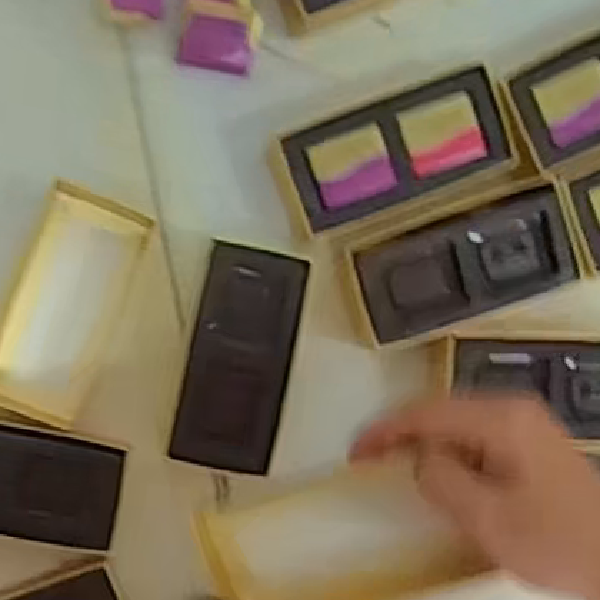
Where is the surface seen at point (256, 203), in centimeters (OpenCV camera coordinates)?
(-2.4, -5.1, 47.8)

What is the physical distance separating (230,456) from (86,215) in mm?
146

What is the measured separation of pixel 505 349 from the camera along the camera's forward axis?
47.7 cm

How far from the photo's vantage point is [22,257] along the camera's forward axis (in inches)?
17.56

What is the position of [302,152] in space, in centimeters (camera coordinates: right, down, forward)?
(0.0, -7.3, 45.5)

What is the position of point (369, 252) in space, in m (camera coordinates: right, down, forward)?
(0.034, -0.023, 0.459)

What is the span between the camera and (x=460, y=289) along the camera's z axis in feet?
1.528

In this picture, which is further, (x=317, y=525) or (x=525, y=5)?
(x=525, y=5)

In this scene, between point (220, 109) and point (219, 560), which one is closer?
point (219, 560)

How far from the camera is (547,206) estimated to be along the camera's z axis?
0.478 metres

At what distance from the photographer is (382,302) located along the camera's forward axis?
1.506ft

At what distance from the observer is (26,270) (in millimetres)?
447

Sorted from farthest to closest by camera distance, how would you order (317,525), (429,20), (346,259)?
(429,20)
(346,259)
(317,525)

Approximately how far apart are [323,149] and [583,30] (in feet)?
0.501

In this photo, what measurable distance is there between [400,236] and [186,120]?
0.127m

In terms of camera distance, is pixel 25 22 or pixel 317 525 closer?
pixel 317 525

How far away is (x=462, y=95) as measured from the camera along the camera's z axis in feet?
1.559

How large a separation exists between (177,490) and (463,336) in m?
0.169

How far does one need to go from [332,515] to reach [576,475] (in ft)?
0.318

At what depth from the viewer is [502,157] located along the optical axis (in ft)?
1.562

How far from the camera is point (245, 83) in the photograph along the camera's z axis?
47.7 centimetres

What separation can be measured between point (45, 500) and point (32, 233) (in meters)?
0.137

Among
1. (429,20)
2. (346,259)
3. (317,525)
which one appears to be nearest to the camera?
(317,525)
